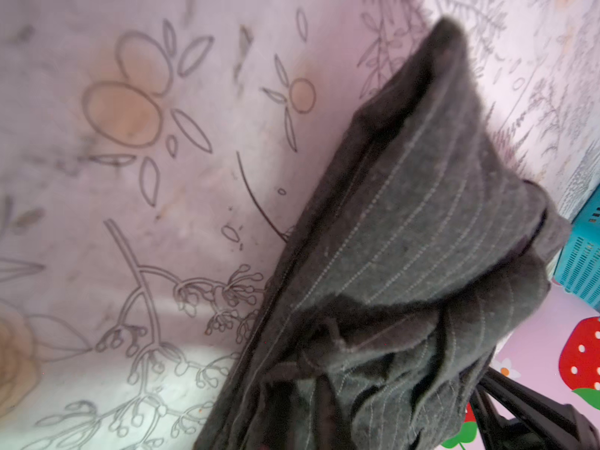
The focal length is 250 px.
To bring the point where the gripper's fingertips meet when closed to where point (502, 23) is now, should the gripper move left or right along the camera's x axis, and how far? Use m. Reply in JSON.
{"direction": "right", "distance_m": 0.082}

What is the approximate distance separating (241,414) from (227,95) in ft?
0.327

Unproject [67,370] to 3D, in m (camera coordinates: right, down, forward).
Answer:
(-0.060, 0.035, 0.065)

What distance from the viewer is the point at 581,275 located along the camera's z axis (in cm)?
45.8

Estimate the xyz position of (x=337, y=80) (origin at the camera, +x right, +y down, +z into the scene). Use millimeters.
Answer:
(11, -39, 74)

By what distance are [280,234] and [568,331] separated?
2.702ft

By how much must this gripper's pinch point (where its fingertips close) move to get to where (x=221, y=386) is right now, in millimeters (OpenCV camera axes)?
(-34, 6, 8)

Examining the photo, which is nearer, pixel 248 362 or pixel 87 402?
pixel 87 402

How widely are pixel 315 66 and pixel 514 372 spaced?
0.844m

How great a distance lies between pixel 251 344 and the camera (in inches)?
3.84

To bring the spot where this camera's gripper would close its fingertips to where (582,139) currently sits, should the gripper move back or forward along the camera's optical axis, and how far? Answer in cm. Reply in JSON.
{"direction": "forward", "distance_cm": 14.6}

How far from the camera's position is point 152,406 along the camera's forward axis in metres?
0.085

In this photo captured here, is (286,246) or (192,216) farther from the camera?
(286,246)

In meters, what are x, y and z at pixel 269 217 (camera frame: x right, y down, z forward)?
(-0.010, -0.002, 0.080)

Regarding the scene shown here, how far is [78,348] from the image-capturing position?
6.5cm

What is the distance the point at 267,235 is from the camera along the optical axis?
0.272 feet

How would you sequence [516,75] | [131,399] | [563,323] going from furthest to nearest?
[563,323]
[516,75]
[131,399]

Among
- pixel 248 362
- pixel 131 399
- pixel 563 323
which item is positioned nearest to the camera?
pixel 131 399

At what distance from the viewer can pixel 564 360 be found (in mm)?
550

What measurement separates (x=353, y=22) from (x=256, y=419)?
10.4 cm

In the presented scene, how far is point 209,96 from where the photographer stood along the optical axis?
0.194ft

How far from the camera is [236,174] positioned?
0.070 metres

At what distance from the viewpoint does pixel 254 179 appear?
73mm

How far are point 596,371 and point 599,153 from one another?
0.513m

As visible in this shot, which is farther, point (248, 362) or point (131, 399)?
point (248, 362)

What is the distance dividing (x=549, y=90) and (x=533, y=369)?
71.7cm

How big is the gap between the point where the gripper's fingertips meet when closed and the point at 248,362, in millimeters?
24
